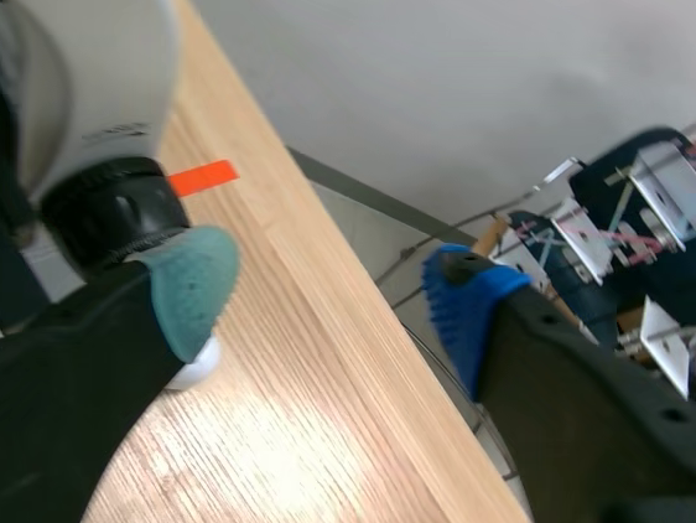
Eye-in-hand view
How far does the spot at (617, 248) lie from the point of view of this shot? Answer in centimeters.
103.9 cm

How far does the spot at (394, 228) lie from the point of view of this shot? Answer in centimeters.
153.9 cm

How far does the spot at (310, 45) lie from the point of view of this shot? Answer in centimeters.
104.5 cm

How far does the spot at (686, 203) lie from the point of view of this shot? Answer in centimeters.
85.6 cm

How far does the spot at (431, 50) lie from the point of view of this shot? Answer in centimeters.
104.8 cm

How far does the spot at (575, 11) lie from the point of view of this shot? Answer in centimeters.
94.9 cm

